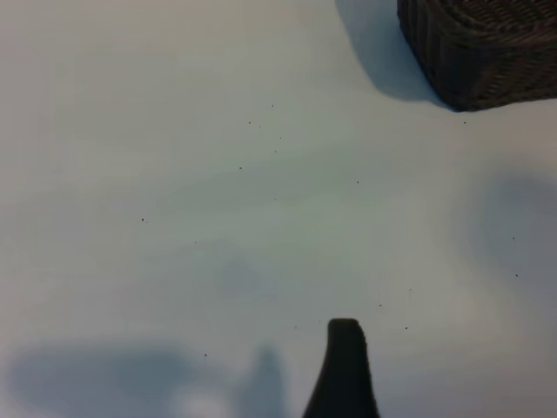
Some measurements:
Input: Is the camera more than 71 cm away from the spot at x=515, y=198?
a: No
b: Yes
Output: a: No
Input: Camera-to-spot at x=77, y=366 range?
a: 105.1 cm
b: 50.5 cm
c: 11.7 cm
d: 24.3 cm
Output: d: 24.3 cm
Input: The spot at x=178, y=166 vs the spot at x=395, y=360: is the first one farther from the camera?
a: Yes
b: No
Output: a: Yes
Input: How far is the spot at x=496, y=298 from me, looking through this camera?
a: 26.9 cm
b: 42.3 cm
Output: a: 26.9 cm
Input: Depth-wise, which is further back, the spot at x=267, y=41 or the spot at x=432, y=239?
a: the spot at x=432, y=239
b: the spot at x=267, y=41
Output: b: the spot at x=267, y=41
